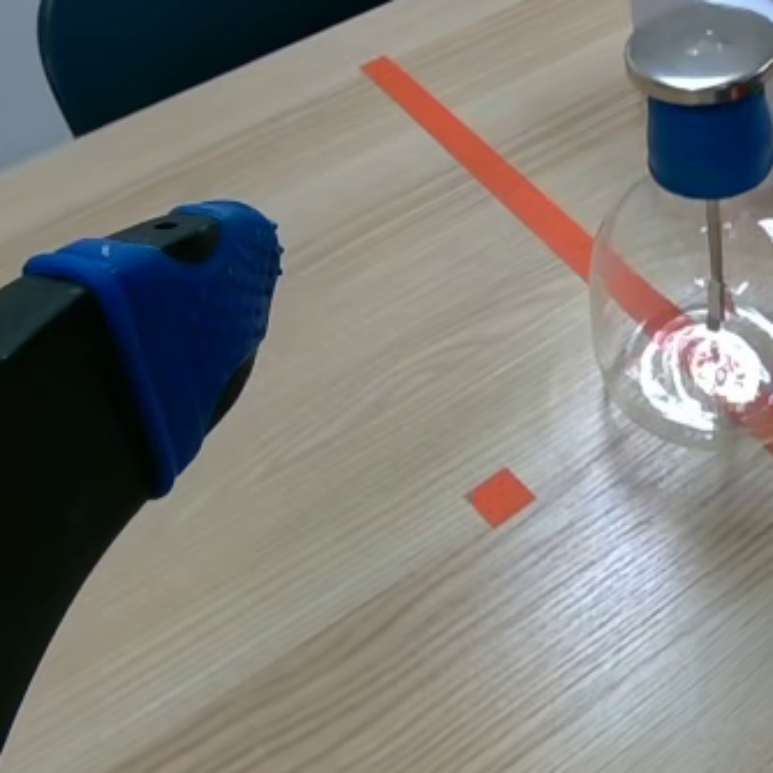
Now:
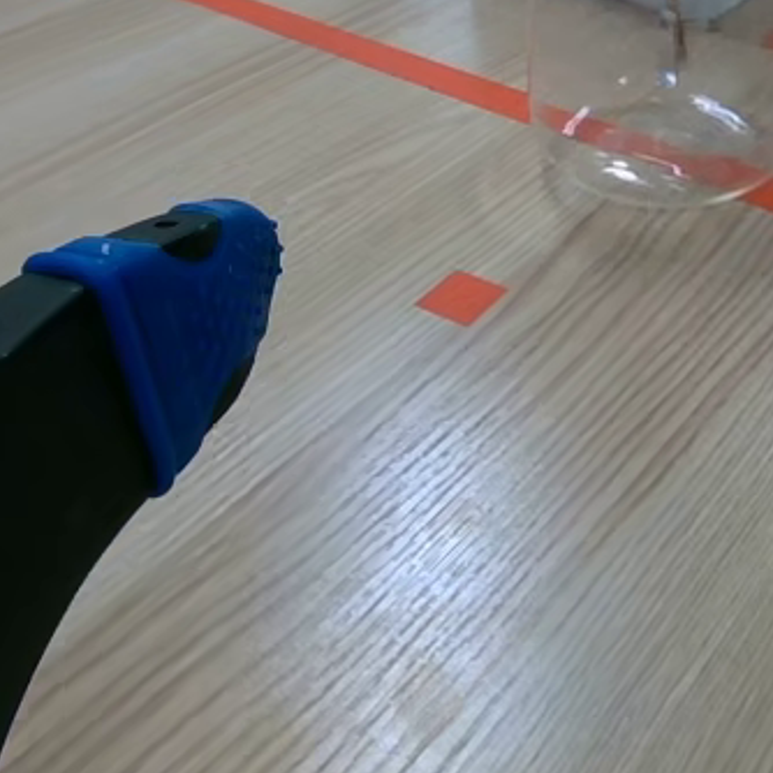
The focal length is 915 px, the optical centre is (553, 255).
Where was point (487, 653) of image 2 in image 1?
out of view
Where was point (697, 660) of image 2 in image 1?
out of view
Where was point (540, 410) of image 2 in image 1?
[518, 626]
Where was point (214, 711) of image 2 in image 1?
out of view
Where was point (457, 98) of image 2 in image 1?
[572, 264]
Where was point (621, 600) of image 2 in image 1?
out of view
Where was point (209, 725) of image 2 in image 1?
out of view
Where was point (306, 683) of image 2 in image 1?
out of view
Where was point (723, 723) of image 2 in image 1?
out of view
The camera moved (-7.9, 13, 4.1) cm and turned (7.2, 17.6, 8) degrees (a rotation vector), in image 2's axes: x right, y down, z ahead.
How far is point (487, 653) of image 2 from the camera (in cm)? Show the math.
In image 1: out of view, so can't triangulate
Depth by eye ≈ 18.3 cm
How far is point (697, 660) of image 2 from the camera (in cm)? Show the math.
In image 1: out of view, so can't triangulate
Depth by eye ≈ 18.1 cm
